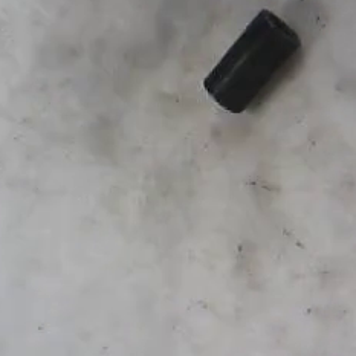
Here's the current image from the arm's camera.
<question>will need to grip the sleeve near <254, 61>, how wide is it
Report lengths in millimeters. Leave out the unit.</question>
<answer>19</answer>
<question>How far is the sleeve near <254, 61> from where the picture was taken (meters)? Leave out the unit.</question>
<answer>0.258</answer>
